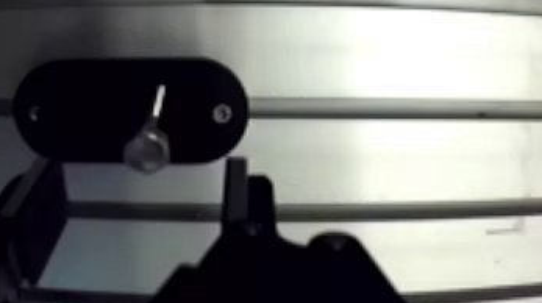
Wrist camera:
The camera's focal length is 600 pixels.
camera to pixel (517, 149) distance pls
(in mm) 272
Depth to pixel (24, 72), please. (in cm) 25.2
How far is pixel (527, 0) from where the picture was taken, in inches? 10.1
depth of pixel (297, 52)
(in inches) 10.0
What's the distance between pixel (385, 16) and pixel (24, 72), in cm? 16.2
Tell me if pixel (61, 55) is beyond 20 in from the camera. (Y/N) N
